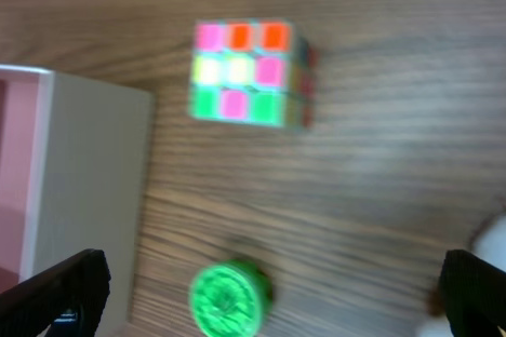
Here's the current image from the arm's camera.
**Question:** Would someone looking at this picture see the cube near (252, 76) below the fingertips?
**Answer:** no

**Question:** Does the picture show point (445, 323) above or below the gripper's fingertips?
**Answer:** below

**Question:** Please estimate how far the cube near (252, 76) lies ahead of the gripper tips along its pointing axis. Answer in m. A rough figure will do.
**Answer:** 0.12

